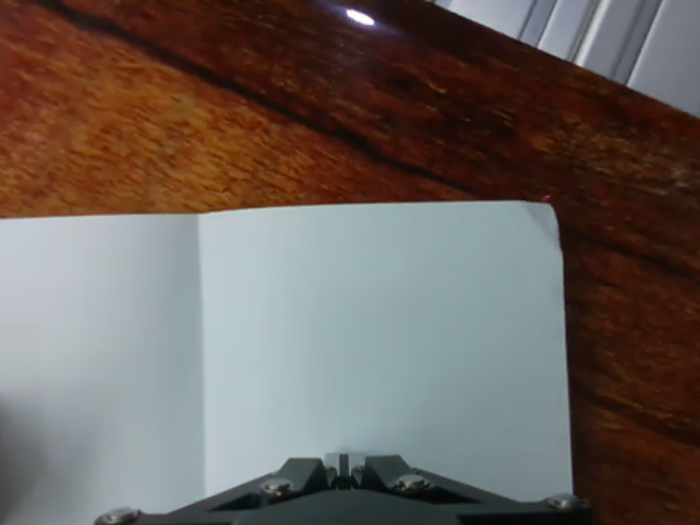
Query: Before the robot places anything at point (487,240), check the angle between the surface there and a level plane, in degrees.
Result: 1 deg
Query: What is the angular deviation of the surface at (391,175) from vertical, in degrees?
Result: 90 deg
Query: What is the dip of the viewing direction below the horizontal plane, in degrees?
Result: 89 deg
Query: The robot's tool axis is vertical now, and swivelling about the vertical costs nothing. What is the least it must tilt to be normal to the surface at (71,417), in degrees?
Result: 1 deg
